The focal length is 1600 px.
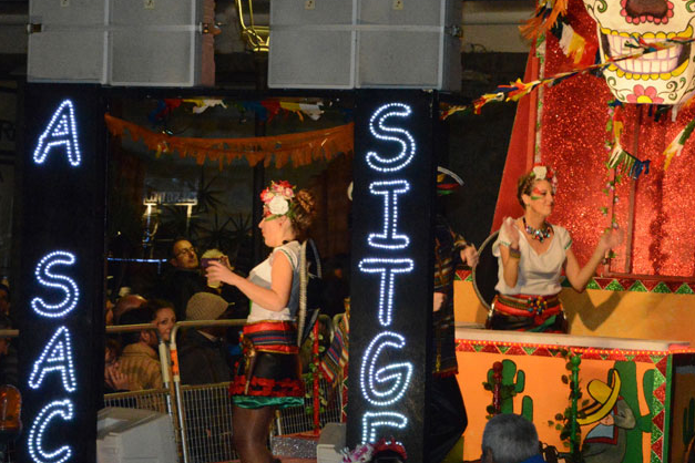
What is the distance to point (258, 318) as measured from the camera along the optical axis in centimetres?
865

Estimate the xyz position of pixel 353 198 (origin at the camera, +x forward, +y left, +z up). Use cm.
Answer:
(785, -3, 16)

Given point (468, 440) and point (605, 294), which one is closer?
point (468, 440)

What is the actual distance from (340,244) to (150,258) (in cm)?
328

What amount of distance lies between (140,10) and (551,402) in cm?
354

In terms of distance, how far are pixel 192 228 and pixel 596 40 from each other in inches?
296

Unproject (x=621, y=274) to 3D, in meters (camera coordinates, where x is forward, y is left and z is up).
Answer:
(12.29, -2.11, -0.33)

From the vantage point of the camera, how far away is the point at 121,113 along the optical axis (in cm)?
1682

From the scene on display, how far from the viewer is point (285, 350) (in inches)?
339

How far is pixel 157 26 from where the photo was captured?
797 centimetres

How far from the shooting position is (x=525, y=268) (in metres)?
10.1

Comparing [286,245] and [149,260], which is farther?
[149,260]

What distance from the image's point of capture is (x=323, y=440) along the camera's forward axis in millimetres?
8730

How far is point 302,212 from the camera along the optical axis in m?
8.93

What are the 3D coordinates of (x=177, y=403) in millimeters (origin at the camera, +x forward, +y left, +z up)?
(10156, 1062, -1082)

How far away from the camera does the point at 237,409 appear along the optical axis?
28.5ft

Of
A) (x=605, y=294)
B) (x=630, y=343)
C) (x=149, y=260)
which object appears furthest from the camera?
(x=149, y=260)

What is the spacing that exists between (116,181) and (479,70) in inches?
155

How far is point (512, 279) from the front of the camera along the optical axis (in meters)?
10.1

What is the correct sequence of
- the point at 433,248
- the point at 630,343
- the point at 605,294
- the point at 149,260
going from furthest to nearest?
the point at 149,260
the point at 605,294
the point at 630,343
the point at 433,248

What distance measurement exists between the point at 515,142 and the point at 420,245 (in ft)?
17.1

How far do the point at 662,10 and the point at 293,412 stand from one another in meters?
3.88
